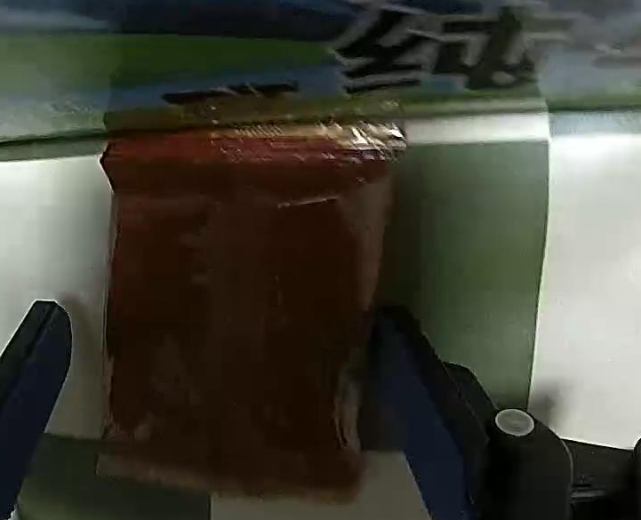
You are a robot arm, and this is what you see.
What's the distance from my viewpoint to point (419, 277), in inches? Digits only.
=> 4.5
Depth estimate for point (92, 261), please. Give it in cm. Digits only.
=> 11.6
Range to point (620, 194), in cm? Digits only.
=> 10.7
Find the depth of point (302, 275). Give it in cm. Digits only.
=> 9.9
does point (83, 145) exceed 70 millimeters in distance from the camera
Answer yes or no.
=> yes
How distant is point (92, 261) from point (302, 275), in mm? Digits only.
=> 51
